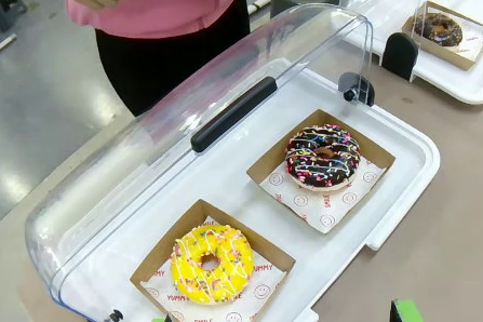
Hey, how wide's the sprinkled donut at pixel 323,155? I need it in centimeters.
9.1 centimeters
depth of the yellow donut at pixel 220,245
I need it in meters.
0.428 meters
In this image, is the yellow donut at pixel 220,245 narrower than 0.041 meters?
No
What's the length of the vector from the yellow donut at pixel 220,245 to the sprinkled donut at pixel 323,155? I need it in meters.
0.174 meters
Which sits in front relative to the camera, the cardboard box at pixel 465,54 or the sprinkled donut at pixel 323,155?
The sprinkled donut
